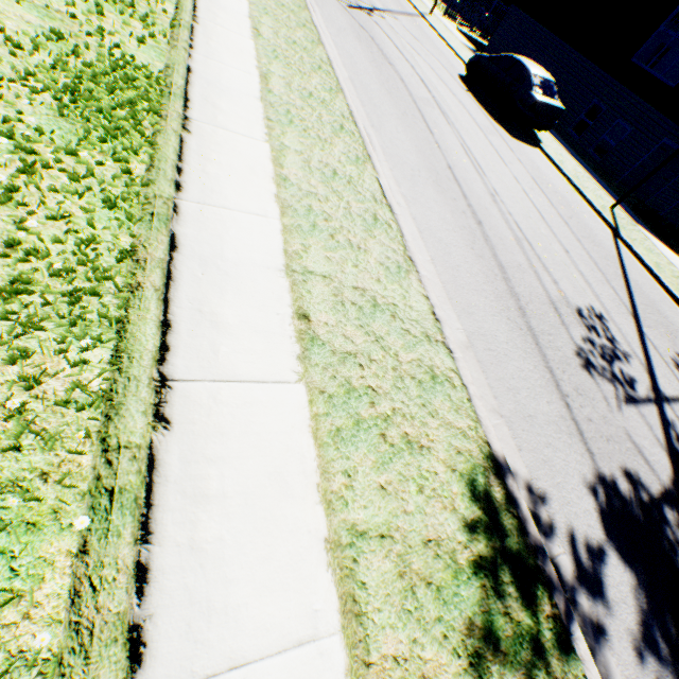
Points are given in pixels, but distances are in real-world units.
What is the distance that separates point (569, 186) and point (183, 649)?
1478 centimetres

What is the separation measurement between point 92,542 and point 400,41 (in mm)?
18077

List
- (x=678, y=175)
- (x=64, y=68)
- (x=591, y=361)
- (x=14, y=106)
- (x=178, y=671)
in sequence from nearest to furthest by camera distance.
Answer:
1. (x=178, y=671)
2. (x=14, y=106)
3. (x=64, y=68)
4. (x=591, y=361)
5. (x=678, y=175)

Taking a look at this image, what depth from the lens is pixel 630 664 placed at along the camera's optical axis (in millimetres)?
2947

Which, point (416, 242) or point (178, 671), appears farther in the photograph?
point (416, 242)

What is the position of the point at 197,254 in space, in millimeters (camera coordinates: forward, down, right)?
(3424, -861, -1428)

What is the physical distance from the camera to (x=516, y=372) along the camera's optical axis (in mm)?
4598

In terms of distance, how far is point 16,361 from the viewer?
2.36 m

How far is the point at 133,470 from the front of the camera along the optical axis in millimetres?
2207

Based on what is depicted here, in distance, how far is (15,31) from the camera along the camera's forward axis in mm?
4391

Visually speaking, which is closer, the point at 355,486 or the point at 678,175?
the point at 355,486

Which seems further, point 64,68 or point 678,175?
point 678,175

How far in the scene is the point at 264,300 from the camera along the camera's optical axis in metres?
3.43

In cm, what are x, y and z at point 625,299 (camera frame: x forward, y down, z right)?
(770, -90, 649)

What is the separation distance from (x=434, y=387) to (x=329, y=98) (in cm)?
665

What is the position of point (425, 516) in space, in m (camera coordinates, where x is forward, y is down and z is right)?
(2.83, 1.47, 0.72)

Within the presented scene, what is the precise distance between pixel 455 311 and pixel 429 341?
1049 mm

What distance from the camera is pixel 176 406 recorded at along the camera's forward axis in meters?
2.54

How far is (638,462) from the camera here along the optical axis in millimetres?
4559

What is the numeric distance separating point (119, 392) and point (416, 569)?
2.57 m

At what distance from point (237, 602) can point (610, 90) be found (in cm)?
2453

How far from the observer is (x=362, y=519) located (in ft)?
8.57

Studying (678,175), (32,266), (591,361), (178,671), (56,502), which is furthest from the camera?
(678,175)
